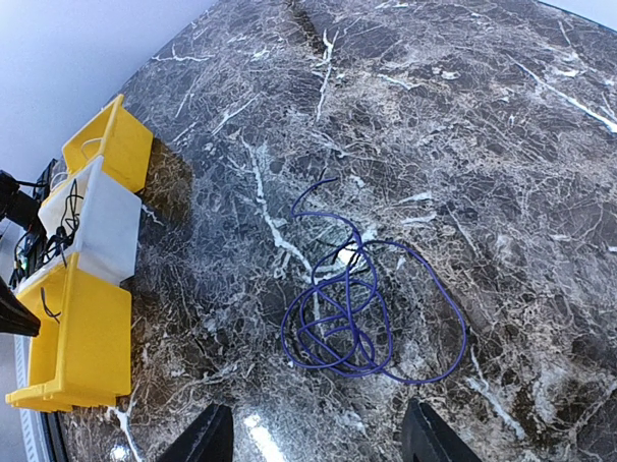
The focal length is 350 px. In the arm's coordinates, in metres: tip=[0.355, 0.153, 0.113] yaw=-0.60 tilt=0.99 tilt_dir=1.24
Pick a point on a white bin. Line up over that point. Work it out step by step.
White bin: pixel (105, 241)
Where the gripper would land: (388, 416)
Offset right in the image ≈ -0.245 m
Offset up in the image ≈ 0.144 m
Image right, in the arm's axes = (cos(yaw), sin(yaw)) = (cos(-0.60), sin(-0.60)) = (0.825, -0.565)
Image up, in the arm's axes = (-sin(yaw), cos(yaw)) = (0.565, 0.825)
Move = offset right · image right + offset up · image up = -0.245 · (0.825, -0.565) + 0.144 · (0.565, 0.825) = (-0.121, 0.257) m
Target = tip + move = (0.355, 0.153) + (-0.121, 0.257) = (0.234, 0.410) m
Length of the move = √((-0.121)² + 0.257²) = 0.284 m
Lined up already (within 0.02 m)? 0.284 ≥ 0.02, so no
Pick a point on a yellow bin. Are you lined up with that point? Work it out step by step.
Yellow bin: pixel (114, 136)
Where the gripper would land: (388, 416)
Offset right in the image ≈ -0.272 m
Offset up in the image ≈ 0.278 m
Image right, in the arm's axes = (cos(yaw), sin(yaw)) = (cos(-0.60), sin(-0.60)) = (0.825, -0.565)
Image up, in the arm's axes = (-sin(yaw), cos(yaw)) = (0.565, 0.825)
Move = offset right · image right + offset up · image up = -0.272 · (0.825, -0.565) + 0.278 · (0.565, 0.825) = (-0.067, 0.383) m
Target = tip + move = (0.355, 0.153) + (-0.067, 0.383) = (0.288, 0.536) m
Length of the move = √((-0.067)² + 0.383²) = 0.389 m
Lined up (within 0.02 m)? 0.389 ≥ 0.02, so no
